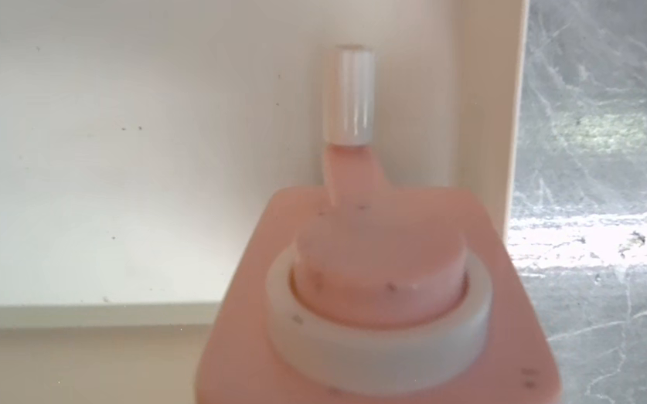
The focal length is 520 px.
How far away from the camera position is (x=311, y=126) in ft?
0.534

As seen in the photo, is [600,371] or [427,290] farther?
[600,371]

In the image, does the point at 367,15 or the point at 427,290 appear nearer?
the point at 427,290

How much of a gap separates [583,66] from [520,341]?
0.350ft

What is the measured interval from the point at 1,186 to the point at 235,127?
0.265ft

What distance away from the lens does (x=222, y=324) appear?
84 millimetres

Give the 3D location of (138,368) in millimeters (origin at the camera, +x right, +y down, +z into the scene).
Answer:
(-64, 55, 193)

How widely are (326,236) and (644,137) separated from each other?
0.128 meters

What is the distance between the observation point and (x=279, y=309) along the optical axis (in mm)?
76

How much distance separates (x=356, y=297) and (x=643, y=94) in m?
0.131

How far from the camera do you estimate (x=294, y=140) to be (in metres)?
0.165

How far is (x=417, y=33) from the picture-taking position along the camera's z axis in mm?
149

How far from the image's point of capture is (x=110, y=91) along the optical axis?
0.167 metres

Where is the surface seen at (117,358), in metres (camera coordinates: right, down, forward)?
(-0.073, 0.053, 0.197)

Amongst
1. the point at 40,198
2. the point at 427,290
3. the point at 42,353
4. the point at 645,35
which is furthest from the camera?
the point at 42,353

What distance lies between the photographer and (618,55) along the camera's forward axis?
0.484ft

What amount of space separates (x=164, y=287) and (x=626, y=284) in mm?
166

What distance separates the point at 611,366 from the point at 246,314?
0.557 ft

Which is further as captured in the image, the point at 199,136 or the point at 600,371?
the point at 600,371

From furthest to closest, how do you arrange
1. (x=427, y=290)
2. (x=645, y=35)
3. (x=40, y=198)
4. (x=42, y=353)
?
1. (x=42, y=353)
2. (x=40, y=198)
3. (x=645, y=35)
4. (x=427, y=290)

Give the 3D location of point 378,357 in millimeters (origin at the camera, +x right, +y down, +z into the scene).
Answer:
(8, 19, 69)

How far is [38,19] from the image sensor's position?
16.1 cm

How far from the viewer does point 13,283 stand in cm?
19.9
